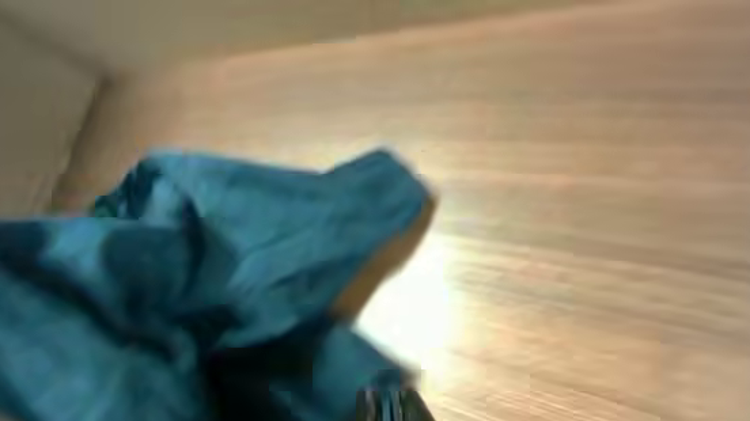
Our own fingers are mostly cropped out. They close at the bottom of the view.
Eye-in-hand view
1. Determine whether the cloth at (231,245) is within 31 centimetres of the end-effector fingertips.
No
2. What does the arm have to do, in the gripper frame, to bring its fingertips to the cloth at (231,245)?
17.5 centimetres to the left, 12.3 centimetres down, 34.7 centimetres forward
